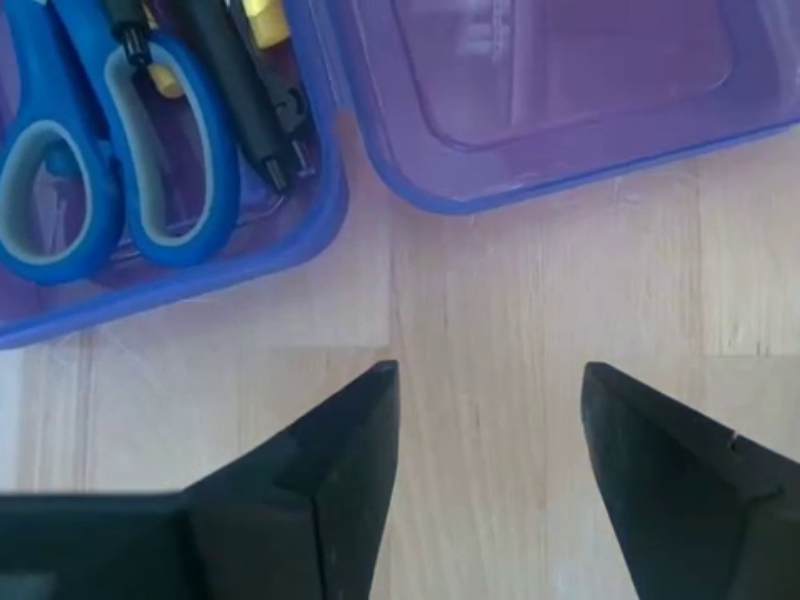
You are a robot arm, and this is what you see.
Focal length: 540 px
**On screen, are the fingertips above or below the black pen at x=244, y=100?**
In the image, the fingertips are below the black pen at x=244, y=100.

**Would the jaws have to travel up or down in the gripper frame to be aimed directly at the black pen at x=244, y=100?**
Go up.

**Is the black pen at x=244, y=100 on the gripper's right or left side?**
My answer: left.

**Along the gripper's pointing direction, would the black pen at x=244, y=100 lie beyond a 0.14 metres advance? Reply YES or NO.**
NO

